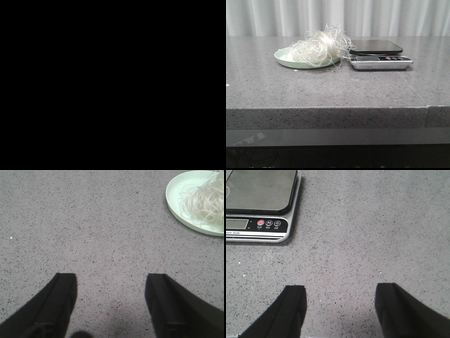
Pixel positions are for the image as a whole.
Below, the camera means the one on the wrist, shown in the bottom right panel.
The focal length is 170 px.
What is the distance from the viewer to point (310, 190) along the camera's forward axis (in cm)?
39.4

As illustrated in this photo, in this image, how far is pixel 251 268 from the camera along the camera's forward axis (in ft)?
0.937

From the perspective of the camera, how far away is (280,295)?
0.320 ft

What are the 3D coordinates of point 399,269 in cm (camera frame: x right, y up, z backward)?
(10.6, -3.3, -29.1)

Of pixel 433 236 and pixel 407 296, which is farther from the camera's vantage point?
pixel 433 236

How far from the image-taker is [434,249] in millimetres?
314

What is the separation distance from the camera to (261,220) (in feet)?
1.024

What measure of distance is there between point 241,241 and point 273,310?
27.3 cm

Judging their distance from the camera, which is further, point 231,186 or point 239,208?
point 231,186

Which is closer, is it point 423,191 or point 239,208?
point 239,208

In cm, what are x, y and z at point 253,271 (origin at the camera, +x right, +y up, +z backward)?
(-13.6, -3.5, -28.2)

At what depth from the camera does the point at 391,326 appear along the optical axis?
8.0 cm

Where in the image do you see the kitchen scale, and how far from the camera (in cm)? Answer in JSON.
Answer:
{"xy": [259, 201], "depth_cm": 32.0}

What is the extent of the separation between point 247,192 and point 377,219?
26.0cm

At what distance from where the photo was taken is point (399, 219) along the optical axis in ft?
1.160

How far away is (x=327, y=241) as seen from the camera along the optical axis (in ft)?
1.044

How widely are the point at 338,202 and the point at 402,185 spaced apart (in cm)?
16.5

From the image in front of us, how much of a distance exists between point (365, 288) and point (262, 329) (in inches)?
8.50
